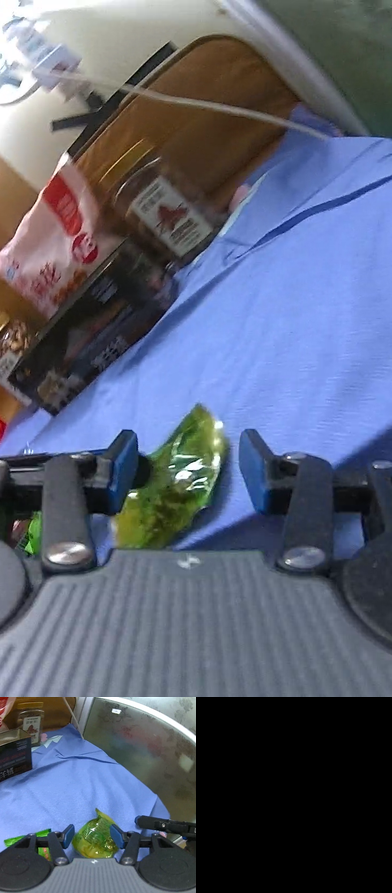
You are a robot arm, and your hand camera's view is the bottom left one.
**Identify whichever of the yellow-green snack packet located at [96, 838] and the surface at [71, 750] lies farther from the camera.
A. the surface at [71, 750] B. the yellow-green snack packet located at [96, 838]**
A.

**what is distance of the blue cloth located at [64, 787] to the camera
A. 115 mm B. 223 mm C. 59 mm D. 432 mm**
B.

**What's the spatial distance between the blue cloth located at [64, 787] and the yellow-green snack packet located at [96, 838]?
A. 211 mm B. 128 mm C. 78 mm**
B.

